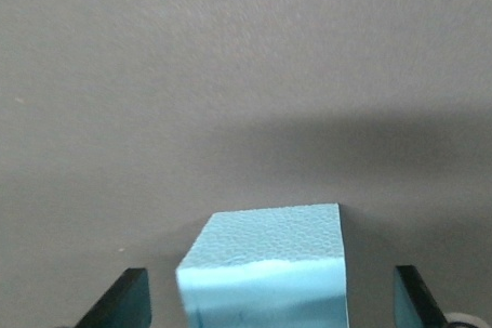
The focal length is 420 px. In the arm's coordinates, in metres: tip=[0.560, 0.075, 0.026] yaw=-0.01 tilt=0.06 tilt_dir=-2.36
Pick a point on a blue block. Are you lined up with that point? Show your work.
Blue block: at (268, 305)
Where the gripper would land: (273, 294)
Offset right in the image ~ 0.002 m
Offset up in the image ~ 0.013 m (as if seen from straight overhead; perspective puts the point's pixel below the landing spot)
Image right, in the arm's axes = (cos(yaw), sin(yaw)) = (cos(-0.01), sin(-0.01)) = (1.000, -0.010)
Image up, in the arm's axes = (-sin(yaw), cos(yaw)) = (0.010, 1.000)
Move = offset right * image right + offset up * image up = 0.002 * (1.000, -0.010) + 0.013 * (0.010, 1.000) = (0.002, 0.013) m
New position = tip + move = (0.560, 0.075) + (0.002, 0.013) = (0.562, 0.088) m
Length of the move = sqrt(0.002**2 + 0.013**2) = 0.013 m
Lined up (within 0.02 m)? 0.013 < 0.02, so yes
